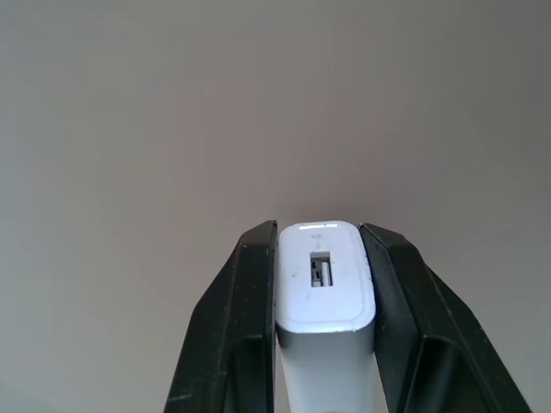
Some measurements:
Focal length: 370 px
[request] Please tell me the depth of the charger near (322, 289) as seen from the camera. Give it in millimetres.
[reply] 82 millimetres
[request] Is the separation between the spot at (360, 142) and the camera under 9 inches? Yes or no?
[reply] Yes
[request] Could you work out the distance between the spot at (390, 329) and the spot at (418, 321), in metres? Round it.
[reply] 0.01 metres
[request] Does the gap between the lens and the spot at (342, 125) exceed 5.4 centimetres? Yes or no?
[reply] Yes
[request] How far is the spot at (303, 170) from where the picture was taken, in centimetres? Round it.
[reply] 11 centimetres
